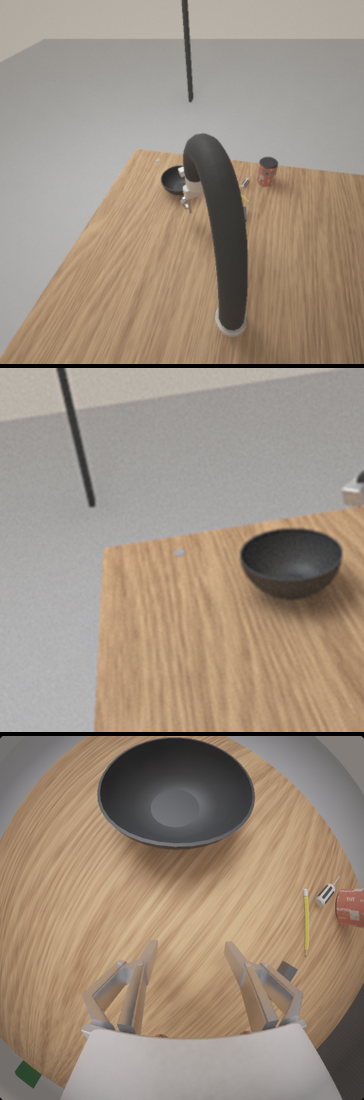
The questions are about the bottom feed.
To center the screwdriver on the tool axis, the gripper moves 22.8 centimetres to the right and 5.9 centimetres up.
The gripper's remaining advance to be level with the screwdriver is 4.8 centimetres.
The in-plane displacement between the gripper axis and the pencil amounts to 18.9 centimetres to the right and 1.2 centimetres up.
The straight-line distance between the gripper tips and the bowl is 19.6 centimetres.
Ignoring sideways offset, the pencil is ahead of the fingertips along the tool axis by 5.1 centimetres.
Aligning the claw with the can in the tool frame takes 29.3 centimetres to the right and 4.3 centimetres up.
